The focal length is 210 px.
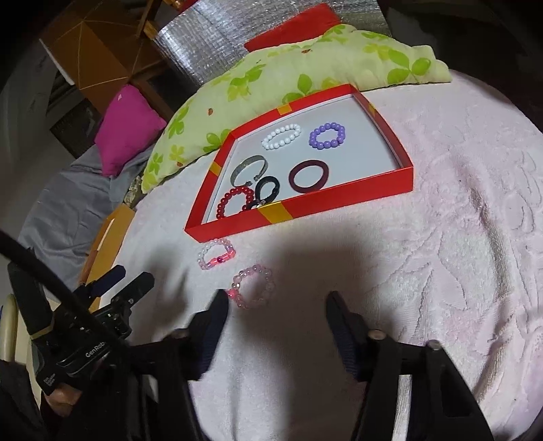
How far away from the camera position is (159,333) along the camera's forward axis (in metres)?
0.225

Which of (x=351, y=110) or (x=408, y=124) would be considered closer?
(x=408, y=124)

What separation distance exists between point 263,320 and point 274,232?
3.52 inches

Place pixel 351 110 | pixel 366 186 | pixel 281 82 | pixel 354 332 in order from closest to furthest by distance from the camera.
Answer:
pixel 354 332, pixel 366 186, pixel 351 110, pixel 281 82

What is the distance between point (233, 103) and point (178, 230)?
0.292 metres

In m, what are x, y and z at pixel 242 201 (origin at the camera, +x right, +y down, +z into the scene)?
(-0.041, -0.048, 0.262)

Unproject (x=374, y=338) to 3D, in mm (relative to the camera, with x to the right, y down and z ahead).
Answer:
(40, 39, 70)

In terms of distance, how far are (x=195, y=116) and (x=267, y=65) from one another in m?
0.215

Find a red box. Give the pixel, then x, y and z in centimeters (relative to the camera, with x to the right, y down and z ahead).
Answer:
(339,200), at (5.9, -3.5, 18.2)

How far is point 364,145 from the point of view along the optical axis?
0.707 ft

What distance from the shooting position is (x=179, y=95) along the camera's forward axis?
2.646 ft

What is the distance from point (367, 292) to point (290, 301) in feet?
0.204

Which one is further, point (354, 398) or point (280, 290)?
point (280, 290)

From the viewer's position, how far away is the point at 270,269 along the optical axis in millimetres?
193

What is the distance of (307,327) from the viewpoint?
148mm

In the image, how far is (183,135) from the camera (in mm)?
447

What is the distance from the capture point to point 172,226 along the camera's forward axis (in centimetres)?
35.2

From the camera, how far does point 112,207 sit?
0.654 m
